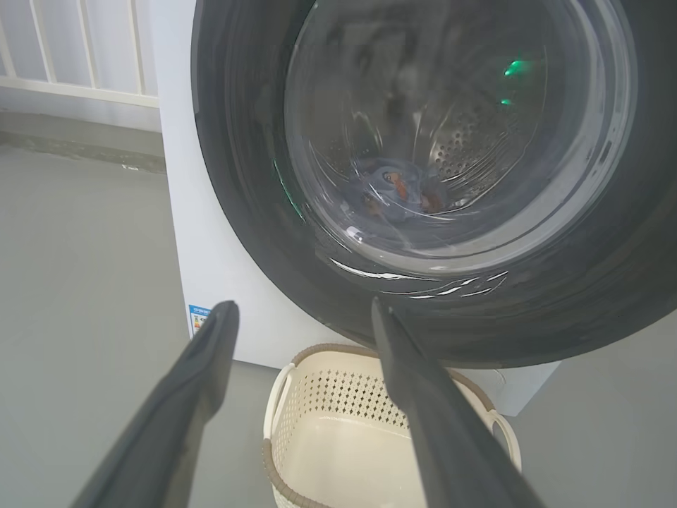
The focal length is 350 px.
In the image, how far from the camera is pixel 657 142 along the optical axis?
32.0 centimetres

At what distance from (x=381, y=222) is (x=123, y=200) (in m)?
0.964

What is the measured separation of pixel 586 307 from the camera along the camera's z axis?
1.304ft

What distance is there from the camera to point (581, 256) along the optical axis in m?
0.387

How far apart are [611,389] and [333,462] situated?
0.629 metres

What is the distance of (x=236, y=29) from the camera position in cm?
32.9

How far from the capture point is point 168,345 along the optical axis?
25.04 inches

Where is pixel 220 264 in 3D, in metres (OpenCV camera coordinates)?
(-0.174, 0.016, 0.500)

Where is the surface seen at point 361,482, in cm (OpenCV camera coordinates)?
(3.6, 34.4, 49.8)

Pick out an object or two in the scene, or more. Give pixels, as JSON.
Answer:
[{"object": "clothes", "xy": [396, 187]}]

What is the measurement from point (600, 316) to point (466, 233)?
17.1 cm

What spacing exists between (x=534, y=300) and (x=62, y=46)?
1.604m

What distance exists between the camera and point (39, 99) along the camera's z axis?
128.2 cm

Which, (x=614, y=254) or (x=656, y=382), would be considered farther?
(x=656, y=382)

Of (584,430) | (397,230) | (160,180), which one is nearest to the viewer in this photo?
(397,230)

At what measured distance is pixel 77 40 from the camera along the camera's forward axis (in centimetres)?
112.4

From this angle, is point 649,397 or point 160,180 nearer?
point 649,397

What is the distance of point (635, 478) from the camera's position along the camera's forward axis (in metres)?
0.565
